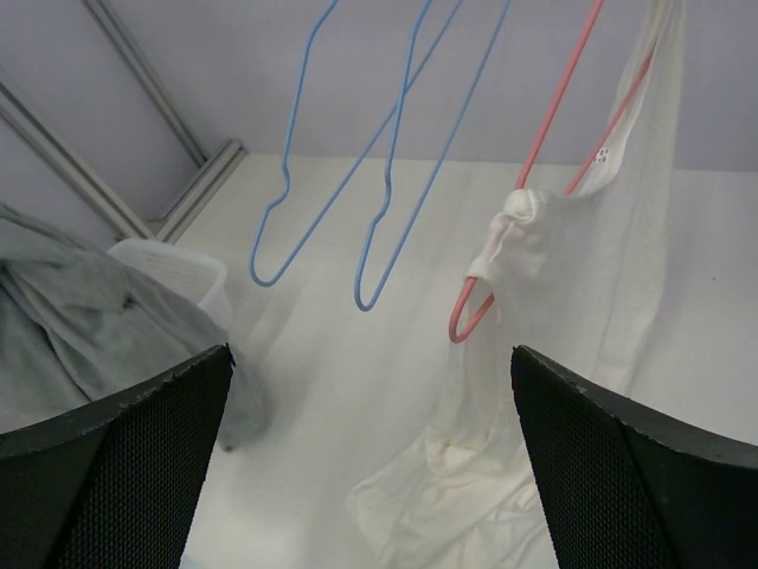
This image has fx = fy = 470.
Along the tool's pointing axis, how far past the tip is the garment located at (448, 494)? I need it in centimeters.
Something like 5.3 centimeters.
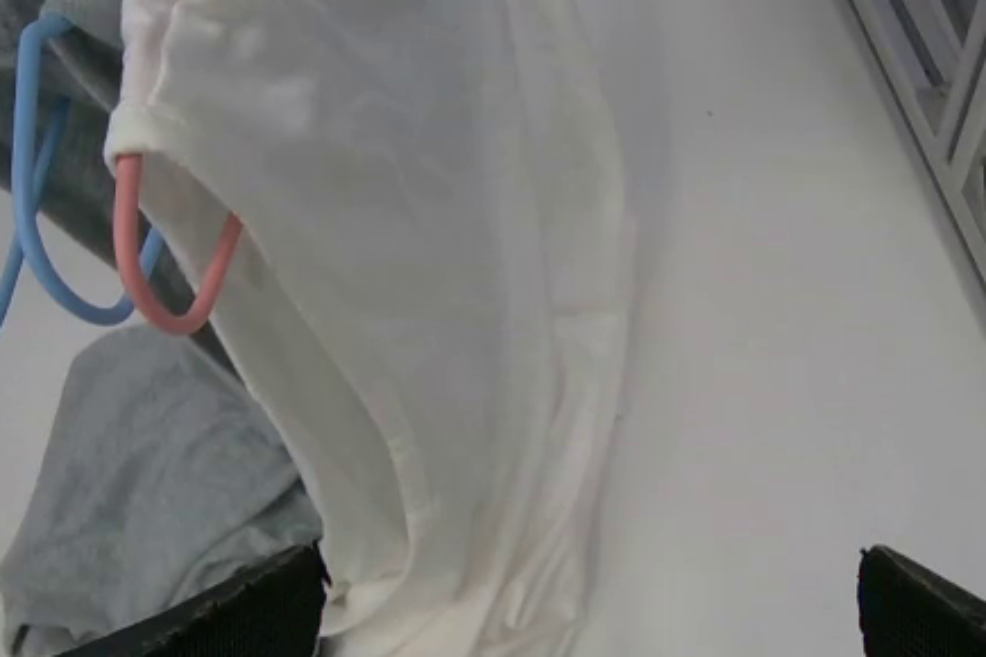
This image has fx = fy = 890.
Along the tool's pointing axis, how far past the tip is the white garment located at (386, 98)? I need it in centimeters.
Something like 18.3 centimeters.
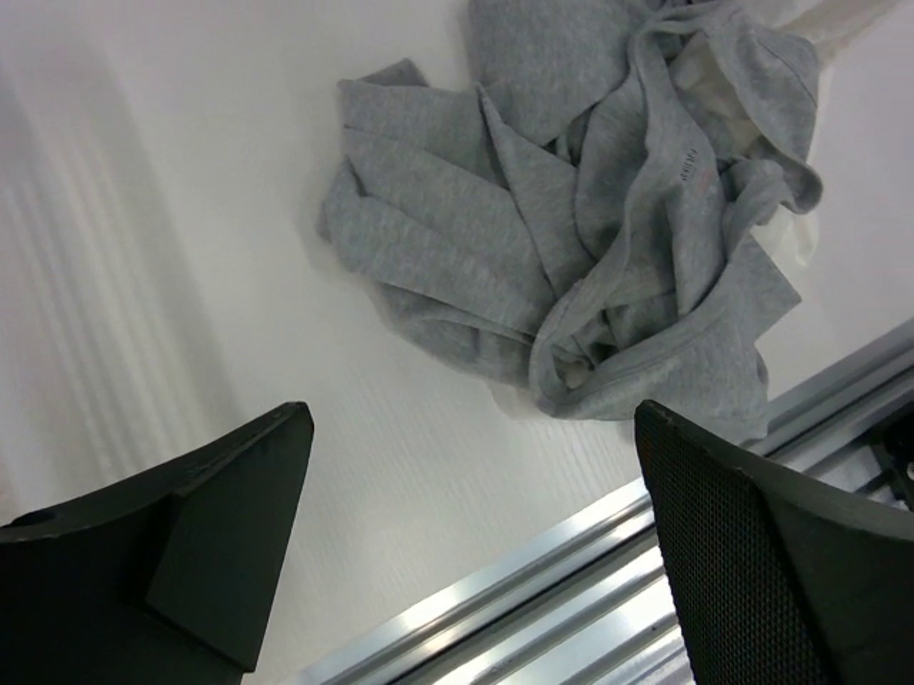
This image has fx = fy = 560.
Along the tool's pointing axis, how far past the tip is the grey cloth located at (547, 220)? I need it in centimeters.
Something like 16.9 centimeters.
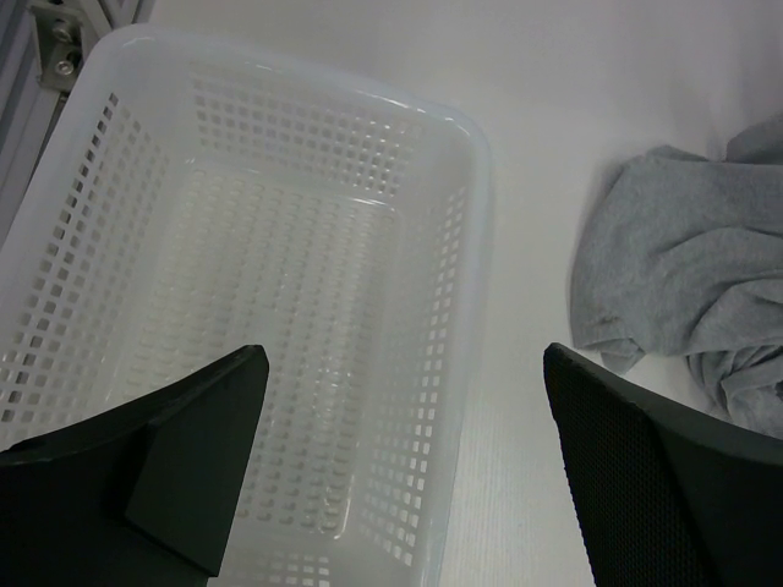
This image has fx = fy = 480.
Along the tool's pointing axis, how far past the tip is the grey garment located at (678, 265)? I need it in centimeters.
Something like 22.5 centimeters.
